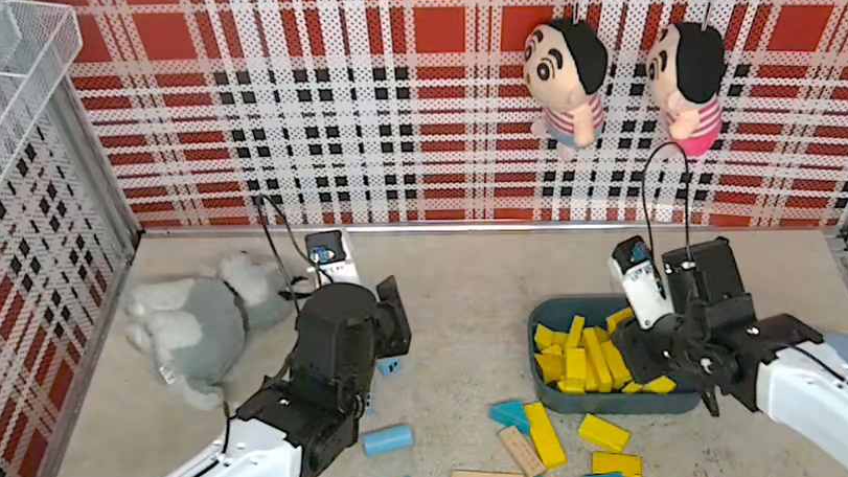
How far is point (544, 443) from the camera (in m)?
0.98
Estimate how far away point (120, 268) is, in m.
1.26
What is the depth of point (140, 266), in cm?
120.1
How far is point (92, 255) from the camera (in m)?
1.19
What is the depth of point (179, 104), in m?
1.10
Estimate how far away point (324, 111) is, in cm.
112.0
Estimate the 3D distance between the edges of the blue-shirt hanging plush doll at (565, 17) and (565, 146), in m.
0.16
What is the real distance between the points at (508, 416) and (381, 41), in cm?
52.6
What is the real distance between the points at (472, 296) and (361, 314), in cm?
51.2
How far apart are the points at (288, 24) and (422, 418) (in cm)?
54.6
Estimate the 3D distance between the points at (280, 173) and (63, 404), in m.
0.46
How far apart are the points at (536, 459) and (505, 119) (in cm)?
50.2
